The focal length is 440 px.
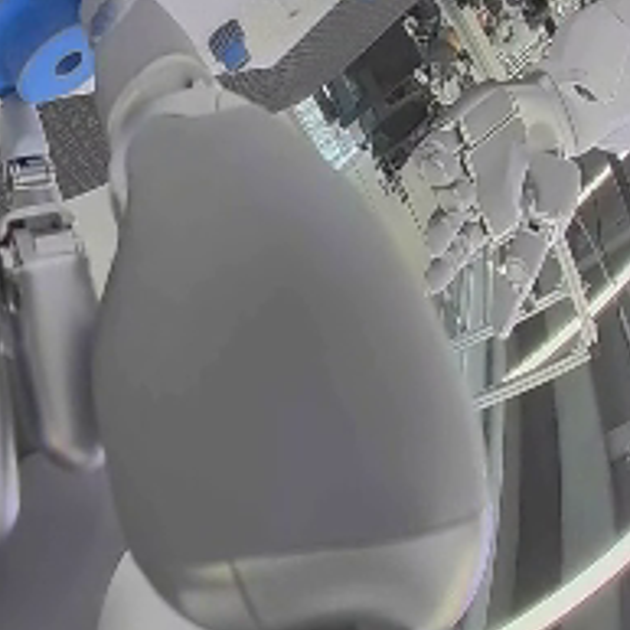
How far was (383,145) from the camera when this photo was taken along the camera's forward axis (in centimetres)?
195.6

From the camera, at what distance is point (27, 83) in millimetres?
98

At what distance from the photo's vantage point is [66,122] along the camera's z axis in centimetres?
19.8

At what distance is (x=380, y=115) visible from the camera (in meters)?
1.928

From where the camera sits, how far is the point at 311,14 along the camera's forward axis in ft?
1.085

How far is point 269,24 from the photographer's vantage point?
0.282 m

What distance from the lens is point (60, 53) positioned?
10.0 cm
